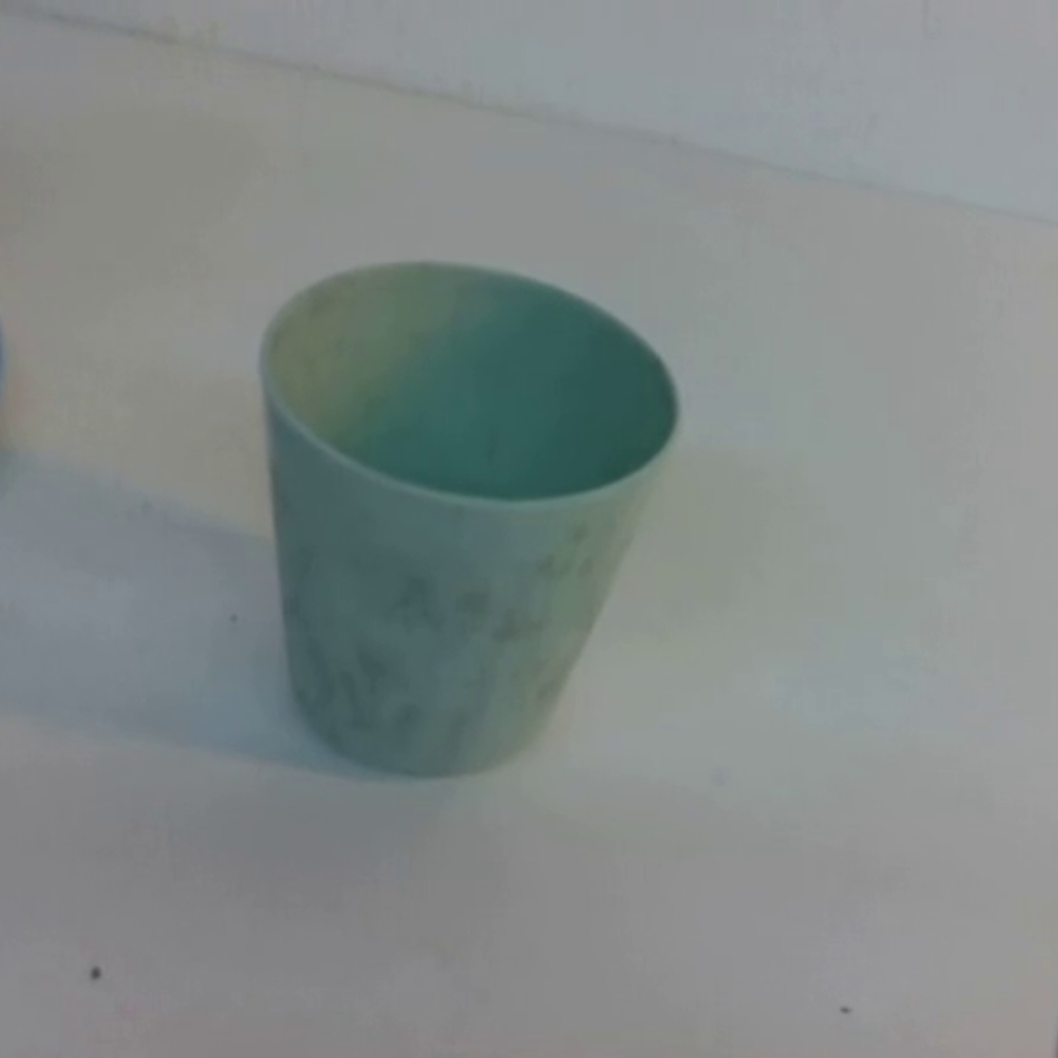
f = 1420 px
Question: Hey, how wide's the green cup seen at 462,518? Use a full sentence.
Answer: Edge to edge, the green cup seen at 462,518 spans 7 centimetres.

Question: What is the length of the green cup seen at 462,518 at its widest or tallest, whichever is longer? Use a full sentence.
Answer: In the real world, the longest dimension of the green cup seen at 462,518 is about 11 centimetres.

